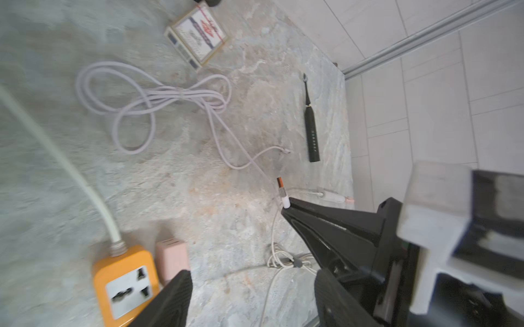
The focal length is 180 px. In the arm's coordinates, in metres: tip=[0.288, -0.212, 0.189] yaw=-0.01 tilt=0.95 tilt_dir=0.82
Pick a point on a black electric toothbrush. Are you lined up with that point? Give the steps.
Black electric toothbrush: at (312, 138)
Spot straight below the gripper: (156, 236)
Offset right in the image ≈ 0.338 m
Offset up in the image ≈ 0.190 m
Image right, in the arm's axes = (cos(yaw), sin(yaw)) = (cos(-0.01), sin(-0.01)) = (1.000, -0.010)
Image up, in the arm's axes = (-sin(yaw), cos(yaw)) = (0.010, 1.000)
Move = offset right × image right + offset up × image up = 0.338 × (1.000, -0.010) + 0.190 × (0.010, 1.000) = (0.340, 0.187) m
Goal = tip + move = (0.288, -0.212) + (0.340, 0.187) = (0.628, -0.025) m
Length of the move = √(0.340² + 0.187²) = 0.388 m
Lined up (within 0.02 m)? 0.388 ≥ 0.02, so no
